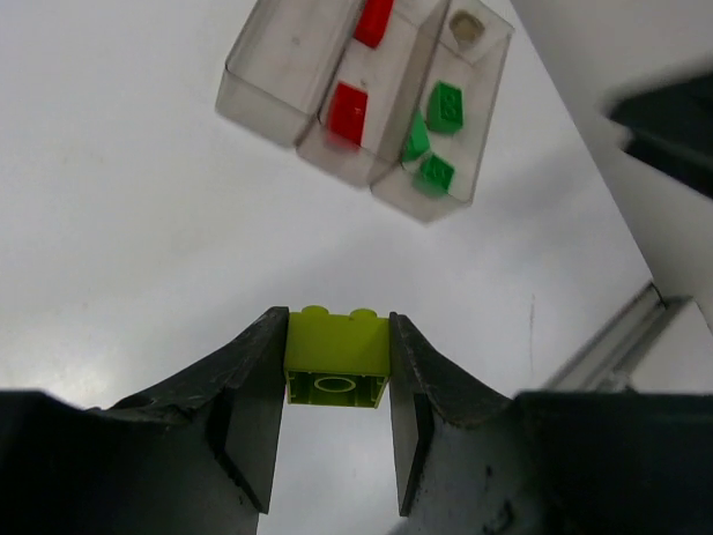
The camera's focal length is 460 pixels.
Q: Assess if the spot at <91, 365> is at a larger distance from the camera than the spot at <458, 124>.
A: no
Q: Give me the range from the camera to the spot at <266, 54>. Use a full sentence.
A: The distance between the camera and the spot at <266, 54> comes out to 0.423m.
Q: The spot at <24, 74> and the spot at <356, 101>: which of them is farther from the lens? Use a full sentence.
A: Of the spot at <24, 74> and the spot at <356, 101>, the more remote from the camera is the spot at <356, 101>.
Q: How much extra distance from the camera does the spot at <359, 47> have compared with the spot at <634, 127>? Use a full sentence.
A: The difference in camera distance, the spot at <359, 47> minus the spot at <634, 127>, is 0.249m.
